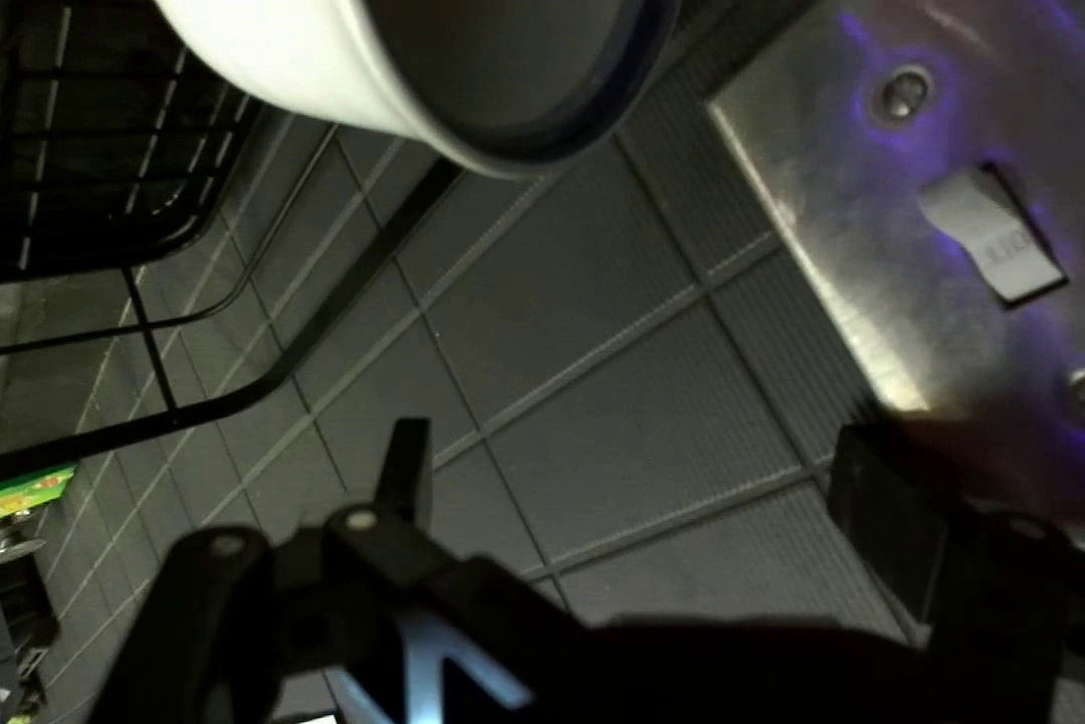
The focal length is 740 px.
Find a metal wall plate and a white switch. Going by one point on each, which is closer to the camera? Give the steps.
Metal wall plate: pixel (820, 190), depth ~ 14.7 cm
White switch: pixel (992, 236), depth ~ 12.5 cm
Depths: 12.5 < 14.7
Closer: white switch
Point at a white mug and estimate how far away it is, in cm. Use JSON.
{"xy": [297, 59], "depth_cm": 12.7}
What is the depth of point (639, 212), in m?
0.18
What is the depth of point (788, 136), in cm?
14.9
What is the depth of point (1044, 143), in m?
0.12
